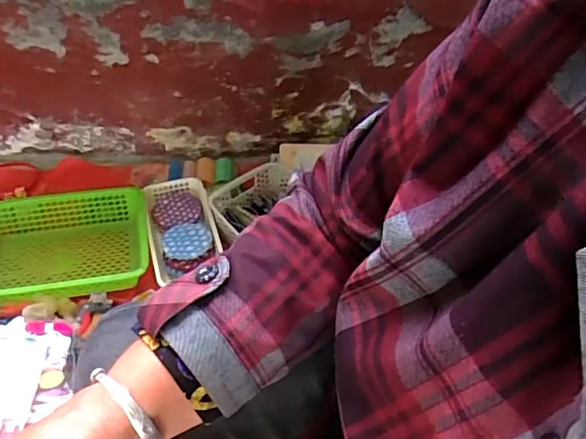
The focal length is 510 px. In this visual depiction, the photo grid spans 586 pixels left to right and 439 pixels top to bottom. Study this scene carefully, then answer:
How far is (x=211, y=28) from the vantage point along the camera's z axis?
97.1 centimetres

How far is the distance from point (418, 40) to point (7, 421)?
37.07 inches

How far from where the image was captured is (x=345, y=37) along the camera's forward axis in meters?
0.984

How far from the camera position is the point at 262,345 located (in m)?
0.335

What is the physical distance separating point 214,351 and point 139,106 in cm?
88.9

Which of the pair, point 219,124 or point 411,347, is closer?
point 411,347

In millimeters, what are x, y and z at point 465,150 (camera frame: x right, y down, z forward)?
(79, -32, 239)

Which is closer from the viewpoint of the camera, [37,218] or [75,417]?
[75,417]

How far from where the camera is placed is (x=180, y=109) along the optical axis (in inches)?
43.56

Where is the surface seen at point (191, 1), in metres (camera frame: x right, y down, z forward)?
(-0.189, -0.404, 0.934)

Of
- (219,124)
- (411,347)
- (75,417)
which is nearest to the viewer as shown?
(411,347)

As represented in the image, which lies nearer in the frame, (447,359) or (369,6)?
(447,359)

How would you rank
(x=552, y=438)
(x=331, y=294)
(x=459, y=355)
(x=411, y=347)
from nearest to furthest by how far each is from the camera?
(x=552, y=438) < (x=459, y=355) < (x=411, y=347) < (x=331, y=294)

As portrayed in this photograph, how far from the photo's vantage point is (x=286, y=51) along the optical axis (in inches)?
39.56

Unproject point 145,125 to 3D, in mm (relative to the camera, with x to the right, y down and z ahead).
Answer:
(-333, -213, 1135)

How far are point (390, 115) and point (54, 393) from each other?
0.656 meters

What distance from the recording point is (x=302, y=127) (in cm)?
115.7

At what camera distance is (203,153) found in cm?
120.2

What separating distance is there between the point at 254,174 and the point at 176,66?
272mm

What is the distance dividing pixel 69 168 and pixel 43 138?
93 millimetres

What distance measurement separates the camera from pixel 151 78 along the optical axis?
3.426 ft

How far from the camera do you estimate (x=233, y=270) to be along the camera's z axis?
34.8cm

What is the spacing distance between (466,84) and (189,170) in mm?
1042
